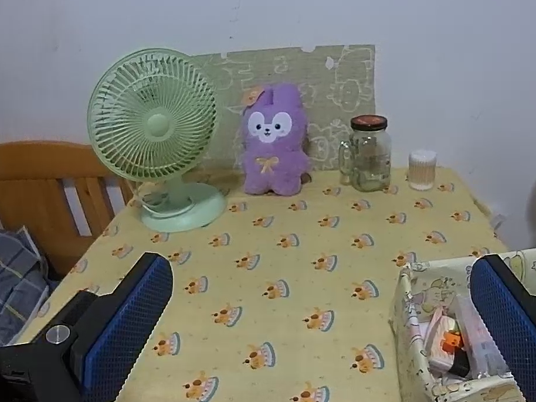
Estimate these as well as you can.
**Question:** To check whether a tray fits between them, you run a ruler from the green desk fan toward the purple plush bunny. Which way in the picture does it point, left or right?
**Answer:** Right

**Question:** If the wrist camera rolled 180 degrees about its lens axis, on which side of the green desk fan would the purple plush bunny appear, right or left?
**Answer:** Left

